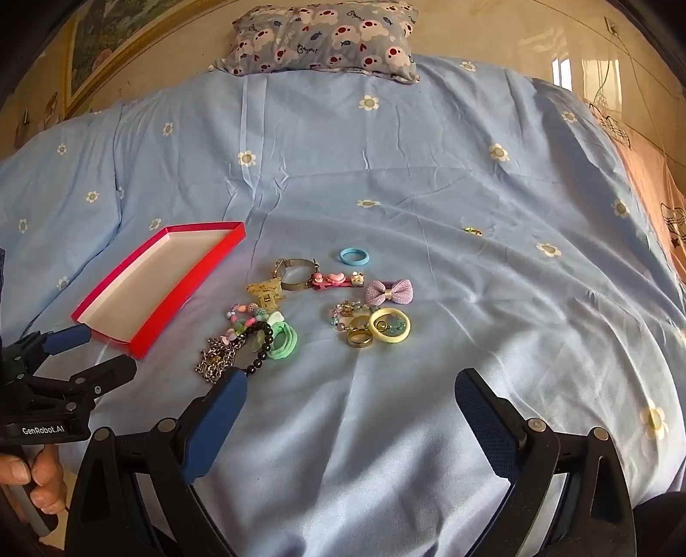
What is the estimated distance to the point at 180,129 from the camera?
564mm

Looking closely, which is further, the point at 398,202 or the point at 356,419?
the point at 398,202

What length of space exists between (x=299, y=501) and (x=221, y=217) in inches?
23.21

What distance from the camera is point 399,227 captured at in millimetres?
399

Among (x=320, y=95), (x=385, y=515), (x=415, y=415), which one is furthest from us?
(x=320, y=95)

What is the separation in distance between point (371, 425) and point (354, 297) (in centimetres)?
15.5

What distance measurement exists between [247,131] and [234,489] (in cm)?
69.3

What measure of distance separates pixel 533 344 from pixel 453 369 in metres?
0.080

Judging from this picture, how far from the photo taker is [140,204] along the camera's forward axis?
0.639m

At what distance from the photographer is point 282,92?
54.7 cm

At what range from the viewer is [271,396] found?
0.177m

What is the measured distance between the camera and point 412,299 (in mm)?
269

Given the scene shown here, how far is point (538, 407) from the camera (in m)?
0.137

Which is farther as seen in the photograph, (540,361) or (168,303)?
(168,303)

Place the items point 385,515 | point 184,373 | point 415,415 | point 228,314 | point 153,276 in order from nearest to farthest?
point 385,515
point 415,415
point 184,373
point 228,314
point 153,276

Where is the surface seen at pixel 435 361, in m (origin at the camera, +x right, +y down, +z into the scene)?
(0.073, 0.065, 0.193)

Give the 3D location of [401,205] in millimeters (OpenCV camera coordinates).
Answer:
(109, -137, 476)

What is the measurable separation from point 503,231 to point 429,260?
0.186 meters

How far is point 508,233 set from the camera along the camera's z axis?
37.6cm

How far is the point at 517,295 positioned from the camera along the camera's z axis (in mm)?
248

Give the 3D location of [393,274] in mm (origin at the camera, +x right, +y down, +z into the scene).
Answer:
(60, -5, 308)

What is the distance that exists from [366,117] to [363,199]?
0.762 feet

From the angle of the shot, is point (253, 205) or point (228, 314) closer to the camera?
point (228, 314)
